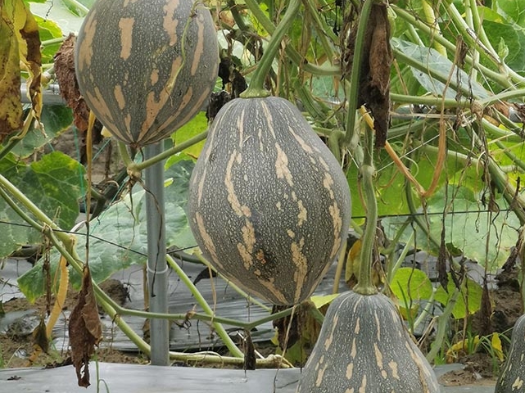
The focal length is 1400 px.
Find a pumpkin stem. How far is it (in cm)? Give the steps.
Position in the image: (371, 217)
Opposite edges: (366, 294), (368, 127)
Apparent span = √((368 - 366)² + (294 - 127)²) = 167 px
Actual span ≈ 20.3 cm
Depth = focal length × actual span / apparent span = 1400 × 20.3 / 167 = 170.2 cm
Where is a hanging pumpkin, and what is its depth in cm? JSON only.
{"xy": [367, 382], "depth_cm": 173.1}
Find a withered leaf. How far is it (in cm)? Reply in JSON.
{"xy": [377, 65], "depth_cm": 150.4}
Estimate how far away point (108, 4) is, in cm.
151.2
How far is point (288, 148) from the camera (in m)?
1.51
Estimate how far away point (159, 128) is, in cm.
150.1
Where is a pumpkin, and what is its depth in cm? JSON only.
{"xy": [147, 42], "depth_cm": 147.3}
